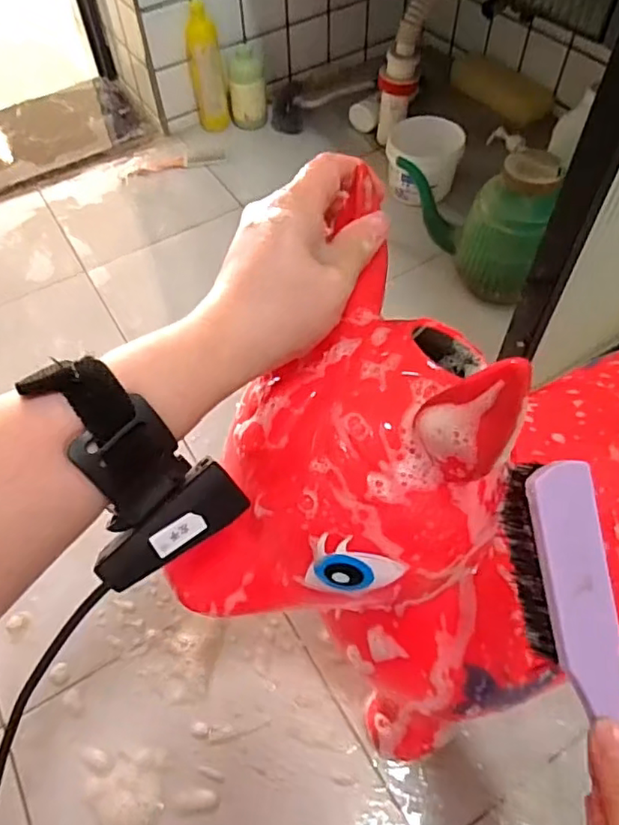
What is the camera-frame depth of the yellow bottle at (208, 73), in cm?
109.3
